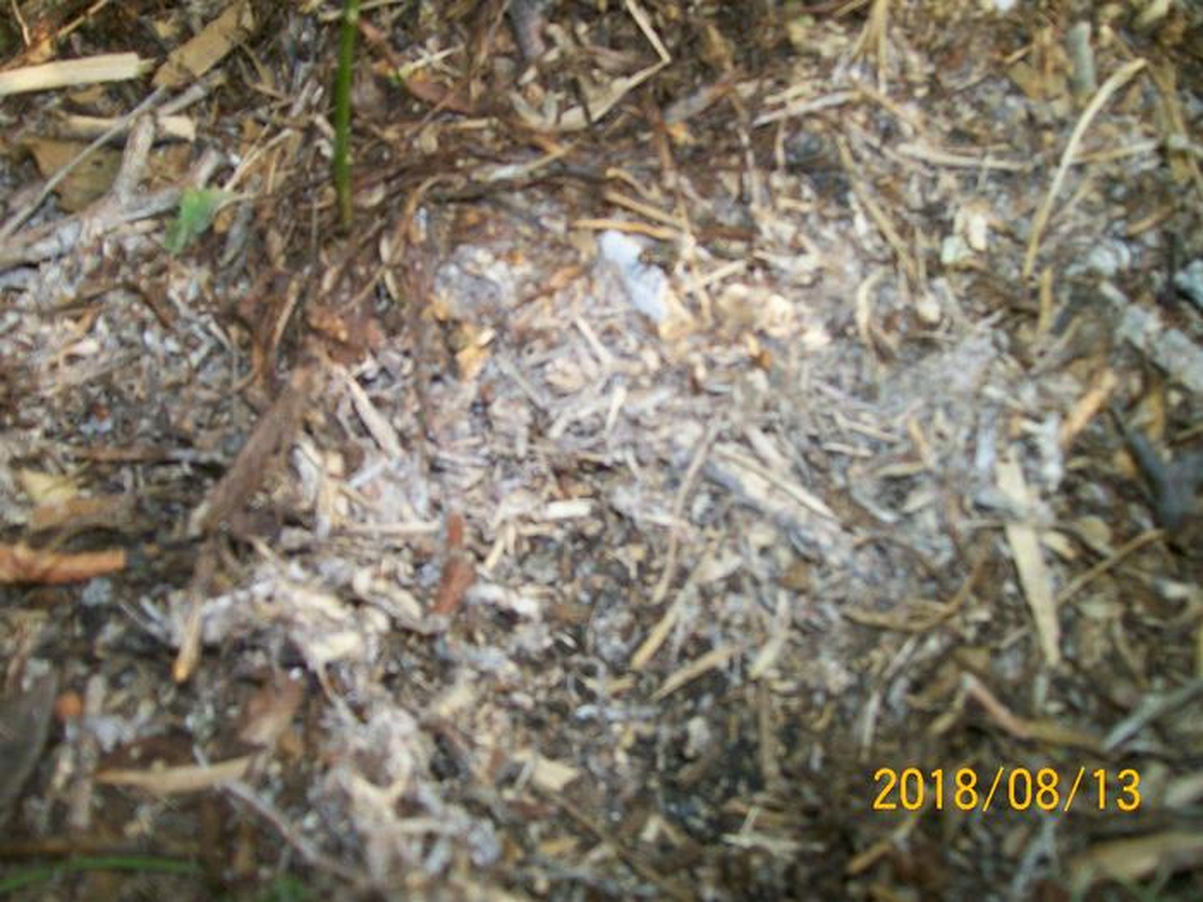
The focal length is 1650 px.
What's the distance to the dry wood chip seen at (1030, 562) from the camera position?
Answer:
13 inches
